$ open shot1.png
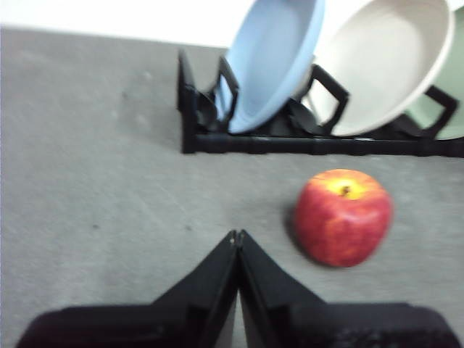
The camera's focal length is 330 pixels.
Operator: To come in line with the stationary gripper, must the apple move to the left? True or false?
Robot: true
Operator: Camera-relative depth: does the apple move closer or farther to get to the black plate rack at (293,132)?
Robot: farther
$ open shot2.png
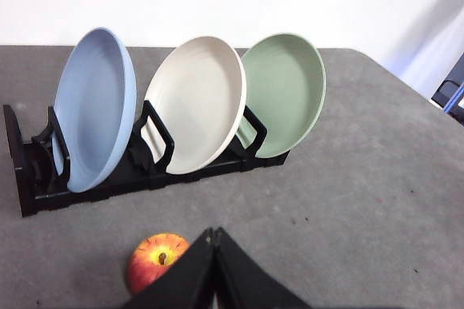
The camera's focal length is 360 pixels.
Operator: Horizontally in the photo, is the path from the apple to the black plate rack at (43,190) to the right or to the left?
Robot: left
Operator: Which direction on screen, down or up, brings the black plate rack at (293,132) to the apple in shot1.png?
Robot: down
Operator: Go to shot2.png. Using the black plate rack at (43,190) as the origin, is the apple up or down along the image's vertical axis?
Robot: down
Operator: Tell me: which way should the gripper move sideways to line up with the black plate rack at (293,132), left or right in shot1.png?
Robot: right
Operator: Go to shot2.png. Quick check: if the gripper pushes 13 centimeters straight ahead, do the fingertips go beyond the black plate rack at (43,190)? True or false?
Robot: false
